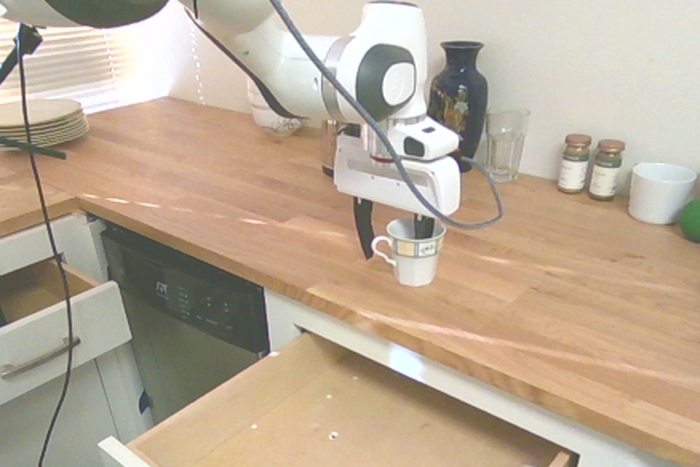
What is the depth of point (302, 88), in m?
0.720
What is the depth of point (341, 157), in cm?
89.2
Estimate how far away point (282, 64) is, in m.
0.723
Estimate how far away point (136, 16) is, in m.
0.375
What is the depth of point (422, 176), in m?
0.812
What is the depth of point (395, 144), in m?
0.793
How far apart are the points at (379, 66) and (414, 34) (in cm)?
9.9
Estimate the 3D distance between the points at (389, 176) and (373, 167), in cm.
3.1
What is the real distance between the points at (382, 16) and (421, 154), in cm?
16.2
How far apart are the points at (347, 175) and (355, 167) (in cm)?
1.9
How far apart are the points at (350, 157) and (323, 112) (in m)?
0.152
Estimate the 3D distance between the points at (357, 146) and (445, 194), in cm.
15.5
